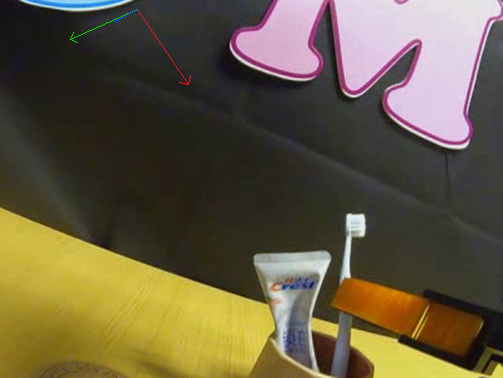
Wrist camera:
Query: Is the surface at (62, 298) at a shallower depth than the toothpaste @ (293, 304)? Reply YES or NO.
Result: NO.
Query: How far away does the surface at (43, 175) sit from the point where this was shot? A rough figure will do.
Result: About 21 inches.
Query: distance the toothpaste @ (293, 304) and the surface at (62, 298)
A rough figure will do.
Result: About 10 inches.
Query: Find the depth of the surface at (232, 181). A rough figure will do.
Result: About 21 inches.
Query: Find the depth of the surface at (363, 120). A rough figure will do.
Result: About 20 inches.
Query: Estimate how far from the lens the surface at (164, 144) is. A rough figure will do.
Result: About 21 inches.
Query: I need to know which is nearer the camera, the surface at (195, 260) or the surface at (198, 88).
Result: The surface at (198, 88).
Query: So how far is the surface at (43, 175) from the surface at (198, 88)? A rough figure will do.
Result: About 11 inches.
